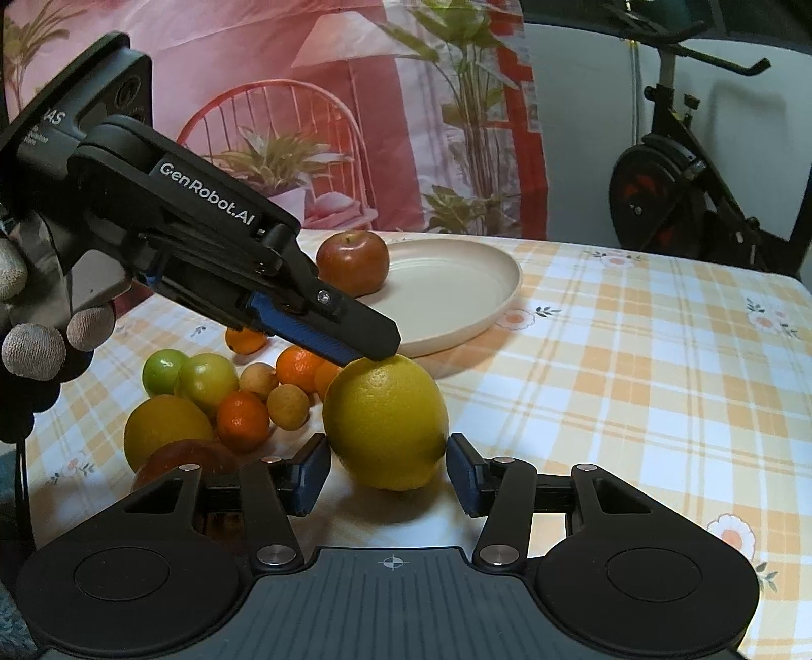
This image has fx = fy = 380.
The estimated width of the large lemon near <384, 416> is 4.6 centimeters.
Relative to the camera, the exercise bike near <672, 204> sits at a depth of 84.3 centimeters.
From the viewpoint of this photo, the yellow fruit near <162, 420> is 17.3 centimeters away.
